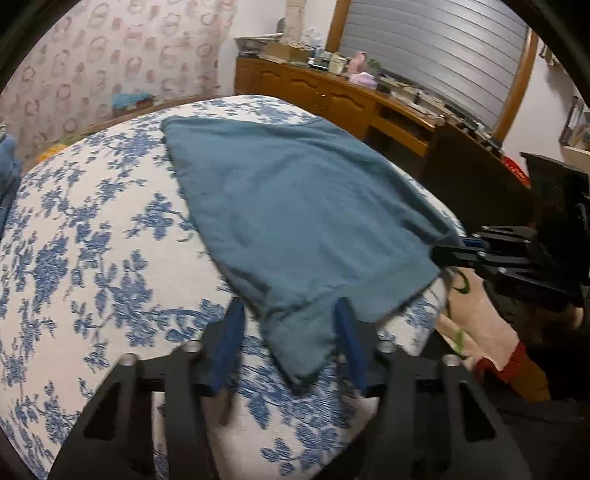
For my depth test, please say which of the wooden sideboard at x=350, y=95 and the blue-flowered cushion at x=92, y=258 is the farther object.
The wooden sideboard is the farther one.
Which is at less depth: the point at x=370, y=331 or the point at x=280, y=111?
The point at x=370, y=331 is closest.
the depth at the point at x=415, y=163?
Its depth is about 112.4 cm.
